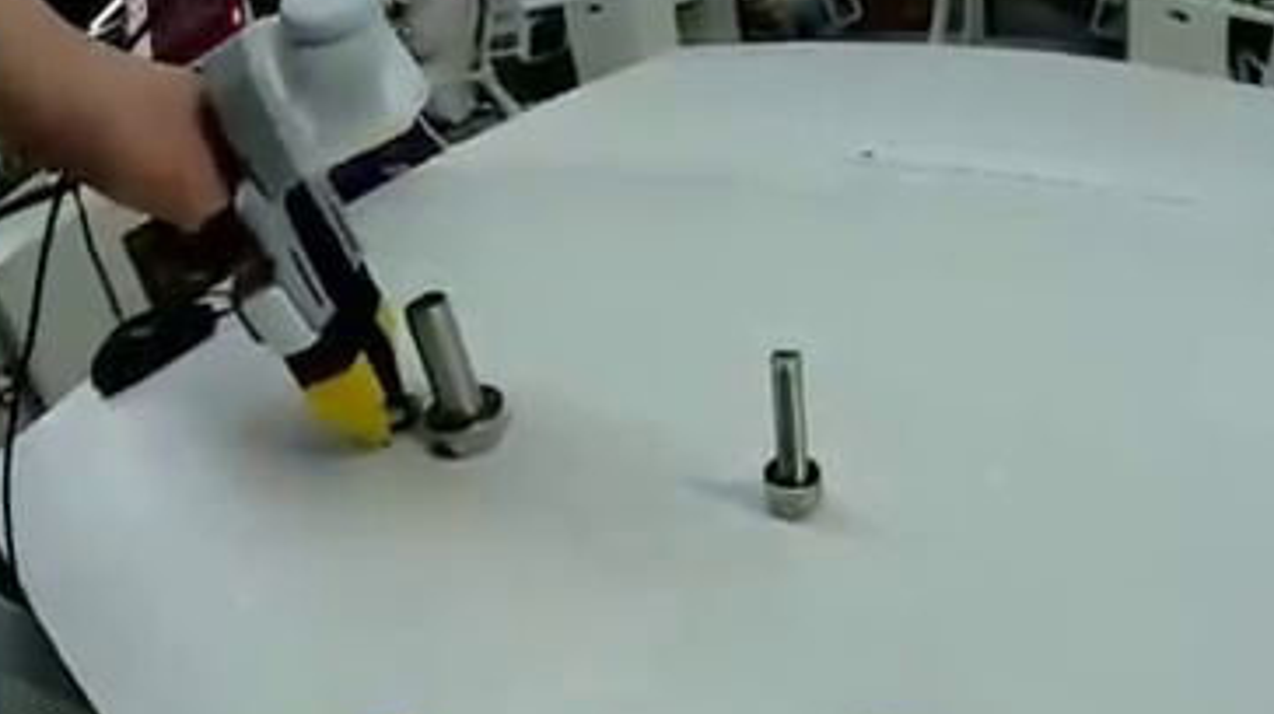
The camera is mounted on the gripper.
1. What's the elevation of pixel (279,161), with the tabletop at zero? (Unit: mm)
~142 millimeters.
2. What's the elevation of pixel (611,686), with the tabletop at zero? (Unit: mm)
~0 millimeters.
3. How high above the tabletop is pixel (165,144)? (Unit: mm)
~165 millimeters.
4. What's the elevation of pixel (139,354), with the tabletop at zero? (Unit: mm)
~15 millimeters.
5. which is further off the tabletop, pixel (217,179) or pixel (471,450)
Pixel (217,179).
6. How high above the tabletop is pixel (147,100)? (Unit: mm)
~184 millimeters.
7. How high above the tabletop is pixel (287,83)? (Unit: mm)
~169 millimeters.
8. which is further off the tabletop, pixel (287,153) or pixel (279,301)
Pixel (287,153).
